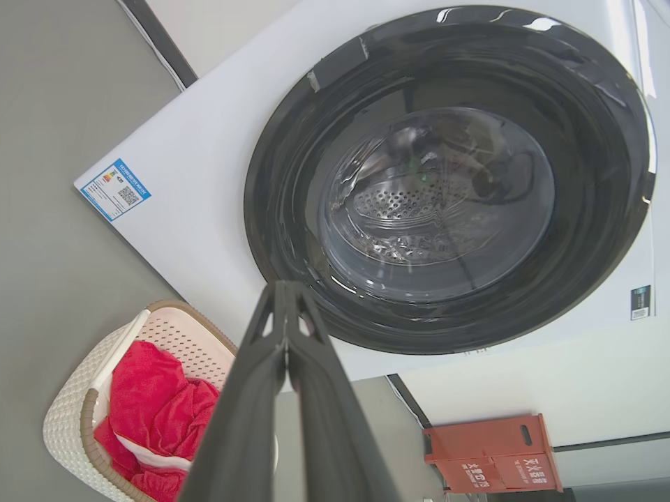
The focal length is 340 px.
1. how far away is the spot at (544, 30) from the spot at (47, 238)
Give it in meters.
roughly 0.688 meters
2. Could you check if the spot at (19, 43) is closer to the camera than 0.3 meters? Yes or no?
no
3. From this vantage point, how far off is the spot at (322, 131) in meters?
roughly 0.413 meters
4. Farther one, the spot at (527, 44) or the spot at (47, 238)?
the spot at (47, 238)
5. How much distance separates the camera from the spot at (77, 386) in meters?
roughly 0.368 meters
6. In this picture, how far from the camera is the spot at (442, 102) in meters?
roughly 0.395 meters
